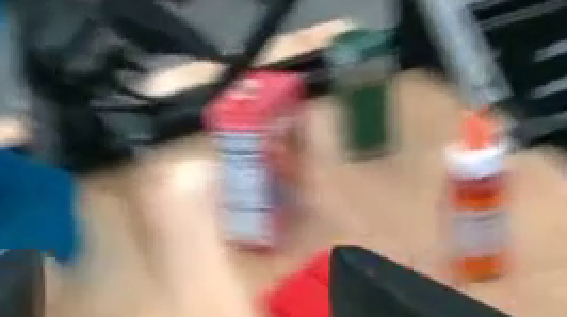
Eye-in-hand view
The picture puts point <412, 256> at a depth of 0.52 m.
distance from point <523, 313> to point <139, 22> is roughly 0.30 m
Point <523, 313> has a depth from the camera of 0.47 m.
